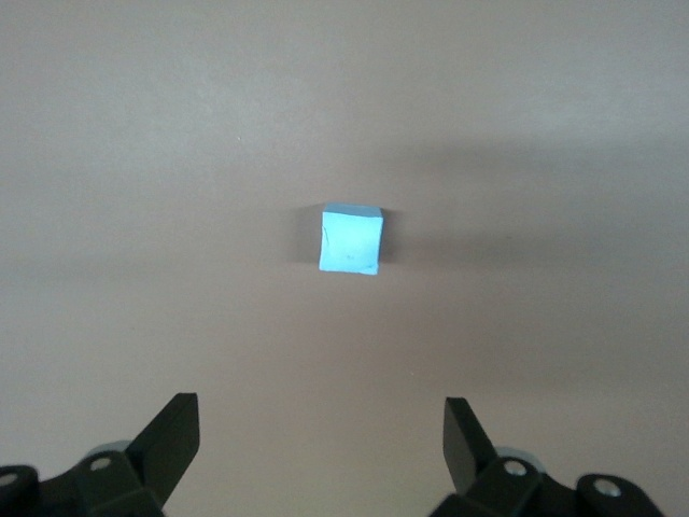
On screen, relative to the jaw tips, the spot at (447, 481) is lower.
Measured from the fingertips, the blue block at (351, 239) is 27.0 cm away.
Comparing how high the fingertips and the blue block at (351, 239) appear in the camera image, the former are lower.
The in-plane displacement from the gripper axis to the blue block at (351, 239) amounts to 1.3 cm to the right and 6.3 cm up.
